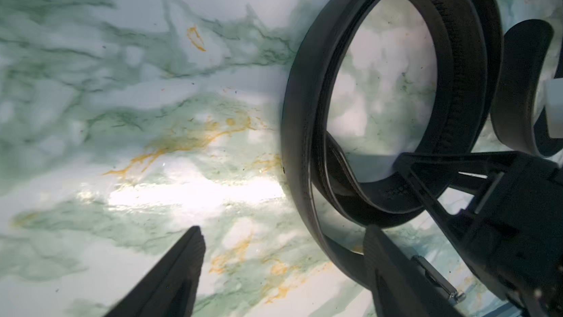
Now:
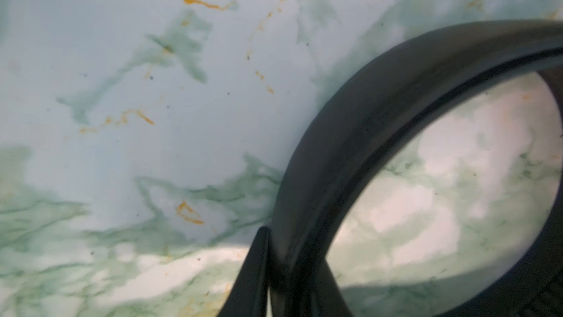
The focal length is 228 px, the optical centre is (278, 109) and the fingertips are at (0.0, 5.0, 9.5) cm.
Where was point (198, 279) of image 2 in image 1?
[187, 102]
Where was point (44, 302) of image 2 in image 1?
[38, 85]
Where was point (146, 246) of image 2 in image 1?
[154, 57]
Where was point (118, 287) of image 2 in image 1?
[116, 90]
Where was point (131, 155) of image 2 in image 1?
out of view
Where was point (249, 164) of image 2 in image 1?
[248, 14]
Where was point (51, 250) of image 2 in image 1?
[66, 30]
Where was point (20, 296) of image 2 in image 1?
[14, 69]
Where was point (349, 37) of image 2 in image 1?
out of view
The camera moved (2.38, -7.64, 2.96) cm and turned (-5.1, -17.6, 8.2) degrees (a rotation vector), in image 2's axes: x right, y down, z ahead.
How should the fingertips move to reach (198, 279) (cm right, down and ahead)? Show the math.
Match in image 1: (187, 102)
Lens distortion: small
With the camera's turn undone = (187, 102) rotated by (5.1, 17.6, -8.2) degrees = (260, 90)
Disparity in y = 90 − 279 = -189 px
Pixels from centre = 90 − 109 = -19 px
Depth = (focal length × move down − pixels from centre × move ahead) ÷ disparity = (228 × (-7.64) − (-19) × 2.96) ÷ (-189) = (-1741.92 − (-56.24)) ÷ (-189) = -1685.68 ÷ (-189) = 8.9 cm
Right of the camera ≈ -3.2 cm
Down from the camera ≈ 6.2 cm
From the fingertips = (right, down, depth) − fingertips = (-3.2, 6.2, 8.9) − (0.0, 5.0, 9.5) = (-3.2, 1.2, -0.6) cm
Would the fingertips close on that exact spot? maybe
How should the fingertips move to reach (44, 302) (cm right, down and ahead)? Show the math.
Match in image 1: (38, 85)
Lens distortion: small
With the camera's turn undone = (38, 85) rotated by (5.1, 17.6, -8.2) degrees = (149, 95)
Disparity in y = 95 − 302 = -207 px
Pixels from centre = 95 − 109 = -14 px
Depth = (focal length × move down − pixels from centre × move ahead) ÷ disparity = (228 × (-7.64) − (-14) × 2.96) ÷ (-207) = (-1741.92 − (-41.44)) ÷ (-207) = -1700.48 ÷ (-207) = 8.2 cm
Right of the camera ≈ -8.5 cm
Down from the camera ≈ 6.5 cm
From the fingertips = (right, down, depth) − fingertips = (-8.5, 6.5, 8.2) − (0.0, 5.0, 9.5) = (-8.5, 1.5, -1.3) cm
Would the fingertips close on that exact spot? no
